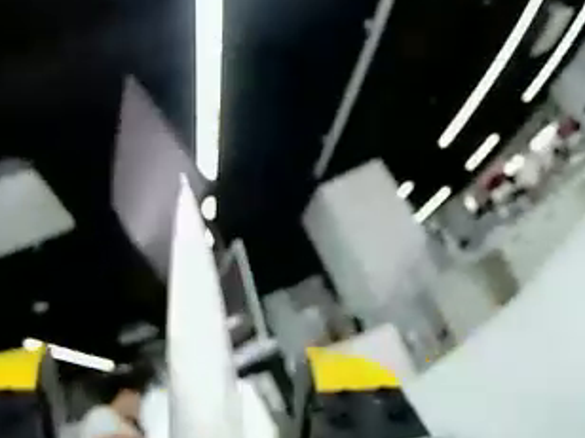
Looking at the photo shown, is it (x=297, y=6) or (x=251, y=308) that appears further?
(x=297, y=6)

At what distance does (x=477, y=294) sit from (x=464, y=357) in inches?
121.53

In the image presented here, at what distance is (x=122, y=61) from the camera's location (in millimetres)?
2297

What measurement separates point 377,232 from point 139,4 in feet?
11.696

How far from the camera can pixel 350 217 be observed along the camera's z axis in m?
4.801

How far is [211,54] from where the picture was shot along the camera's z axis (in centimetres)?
222.3

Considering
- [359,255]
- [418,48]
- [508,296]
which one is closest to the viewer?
[508,296]

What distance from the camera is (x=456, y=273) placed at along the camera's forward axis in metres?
3.494

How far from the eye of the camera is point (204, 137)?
290.4 cm

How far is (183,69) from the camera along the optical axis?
259.9 centimetres

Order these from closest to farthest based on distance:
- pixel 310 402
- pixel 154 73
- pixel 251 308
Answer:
pixel 310 402 → pixel 251 308 → pixel 154 73

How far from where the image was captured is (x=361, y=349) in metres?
2.035

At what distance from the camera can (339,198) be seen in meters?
4.911

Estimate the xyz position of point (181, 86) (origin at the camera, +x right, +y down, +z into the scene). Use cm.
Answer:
(-77.7, -96.2, 272.5)

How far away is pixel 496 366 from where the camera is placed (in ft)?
1.485

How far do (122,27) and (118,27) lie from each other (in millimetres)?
28

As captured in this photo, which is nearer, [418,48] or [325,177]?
[418,48]

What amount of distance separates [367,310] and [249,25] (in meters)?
3.285

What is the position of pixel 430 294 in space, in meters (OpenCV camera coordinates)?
(1.430, 0.772, 3.916)

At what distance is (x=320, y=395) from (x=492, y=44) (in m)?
5.050

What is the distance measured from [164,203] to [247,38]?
2134 millimetres

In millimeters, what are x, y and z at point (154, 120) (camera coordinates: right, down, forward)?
(-314, -229, 877)

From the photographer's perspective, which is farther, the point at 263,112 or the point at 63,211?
the point at 263,112
